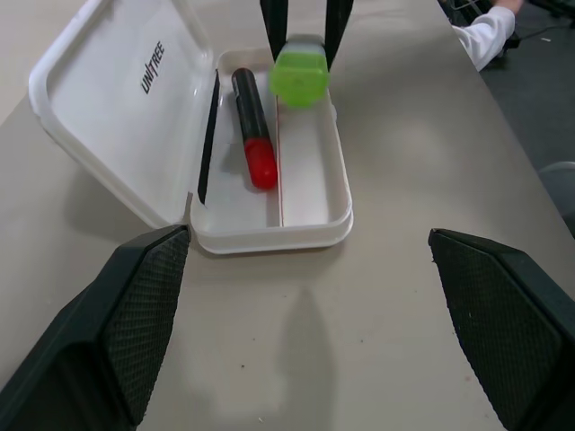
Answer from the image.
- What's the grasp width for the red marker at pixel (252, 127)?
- Roughly 0.6 in
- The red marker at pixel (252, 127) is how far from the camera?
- Roughly 8.9 in
